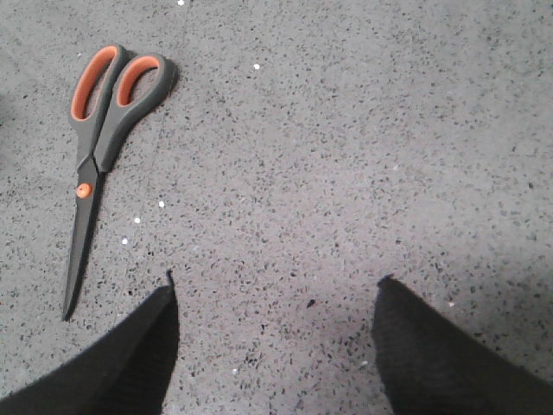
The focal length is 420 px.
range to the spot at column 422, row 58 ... 256 millimetres
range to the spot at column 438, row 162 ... 226 millimetres
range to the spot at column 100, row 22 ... 365 millimetres
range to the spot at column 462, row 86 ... 240 millimetres
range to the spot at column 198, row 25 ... 327 millimetres
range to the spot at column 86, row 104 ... 324 millimetres
